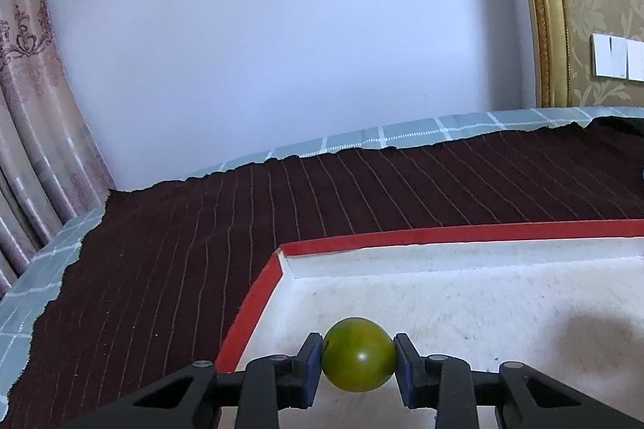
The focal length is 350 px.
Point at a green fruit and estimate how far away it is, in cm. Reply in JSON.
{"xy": [357, 358], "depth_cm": 13.0}
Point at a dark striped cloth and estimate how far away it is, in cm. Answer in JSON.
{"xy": [154, 290], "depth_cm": 30.5}
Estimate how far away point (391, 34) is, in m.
0.61
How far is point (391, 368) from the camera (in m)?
0.13
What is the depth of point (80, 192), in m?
0.82
